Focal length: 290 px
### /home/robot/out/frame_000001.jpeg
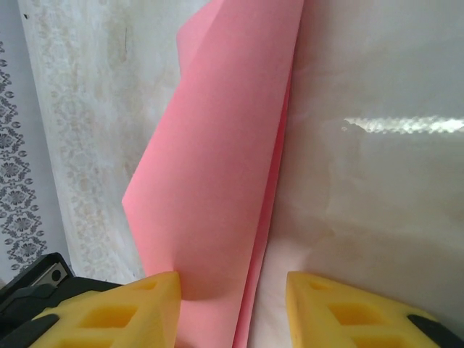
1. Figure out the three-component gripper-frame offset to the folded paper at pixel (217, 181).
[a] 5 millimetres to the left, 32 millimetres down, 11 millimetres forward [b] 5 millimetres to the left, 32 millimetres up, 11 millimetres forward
b
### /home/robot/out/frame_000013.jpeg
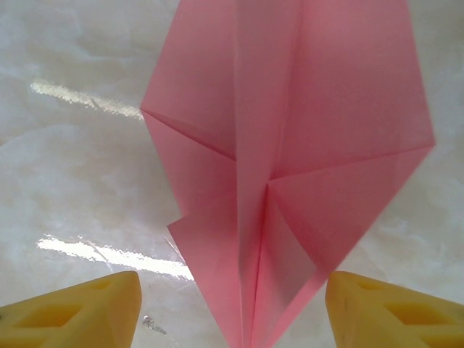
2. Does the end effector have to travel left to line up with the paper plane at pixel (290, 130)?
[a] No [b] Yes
a
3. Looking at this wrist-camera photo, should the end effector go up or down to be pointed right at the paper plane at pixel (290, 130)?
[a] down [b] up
b
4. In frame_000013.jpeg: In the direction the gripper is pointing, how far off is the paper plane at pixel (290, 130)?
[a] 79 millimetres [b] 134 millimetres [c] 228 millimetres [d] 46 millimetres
d
